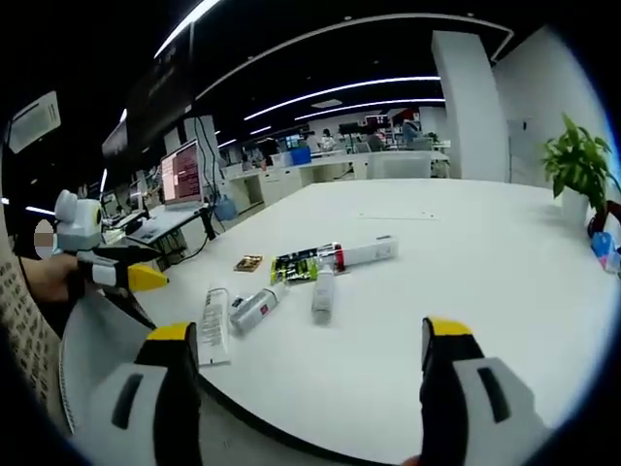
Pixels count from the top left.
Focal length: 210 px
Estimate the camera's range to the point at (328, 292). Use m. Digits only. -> 0.299
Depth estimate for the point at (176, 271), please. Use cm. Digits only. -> 51.2
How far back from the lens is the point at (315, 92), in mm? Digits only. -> 4066
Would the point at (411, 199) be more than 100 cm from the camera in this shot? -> No
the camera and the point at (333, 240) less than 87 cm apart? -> Yes
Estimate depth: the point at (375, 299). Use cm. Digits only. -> 29.7
